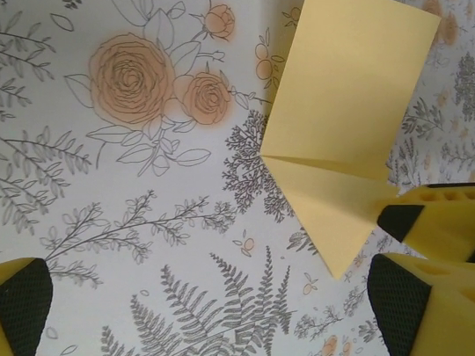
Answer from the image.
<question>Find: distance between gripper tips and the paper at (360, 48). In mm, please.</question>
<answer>159 millimetres</answer>
